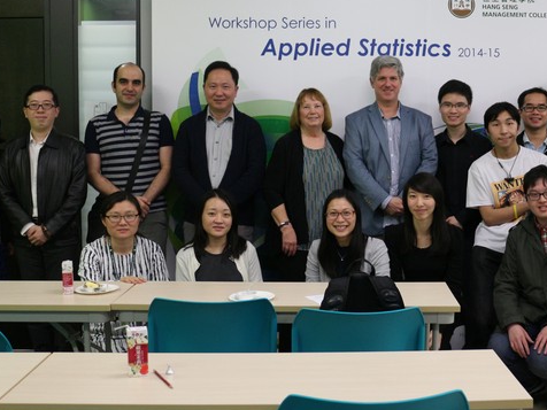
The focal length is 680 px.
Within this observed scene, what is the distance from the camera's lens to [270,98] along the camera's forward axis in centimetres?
465

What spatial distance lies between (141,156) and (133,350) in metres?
2.41

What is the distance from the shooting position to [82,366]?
2.13 metres

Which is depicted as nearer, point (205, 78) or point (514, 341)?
point (514, 341)

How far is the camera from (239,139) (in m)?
4.26

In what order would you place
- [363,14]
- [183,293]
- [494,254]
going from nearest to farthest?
[183,293]
[494,254]
[363,14]

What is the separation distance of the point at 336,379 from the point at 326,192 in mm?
2284

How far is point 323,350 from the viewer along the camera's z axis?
2.42 metres

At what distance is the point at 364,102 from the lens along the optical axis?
463cm

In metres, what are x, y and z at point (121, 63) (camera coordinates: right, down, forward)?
(-1.04, -0.98, 4.82)

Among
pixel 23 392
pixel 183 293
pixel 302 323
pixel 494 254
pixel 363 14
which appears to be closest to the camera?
pixel 23 392

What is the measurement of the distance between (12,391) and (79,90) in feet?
10.8

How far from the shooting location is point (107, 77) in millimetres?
4851

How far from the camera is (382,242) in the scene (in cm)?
348

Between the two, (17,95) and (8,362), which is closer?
(8,362)

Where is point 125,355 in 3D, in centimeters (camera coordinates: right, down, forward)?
(-46, 48, 224)

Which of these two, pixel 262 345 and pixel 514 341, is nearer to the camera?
pixel 262 345

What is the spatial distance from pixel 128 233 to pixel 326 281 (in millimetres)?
1022

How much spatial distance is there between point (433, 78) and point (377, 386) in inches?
123

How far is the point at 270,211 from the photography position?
4200 mm

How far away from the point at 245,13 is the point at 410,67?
1.18m

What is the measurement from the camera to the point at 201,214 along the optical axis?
3.51 meters

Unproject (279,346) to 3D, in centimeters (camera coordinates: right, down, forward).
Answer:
(4, 78, 382)
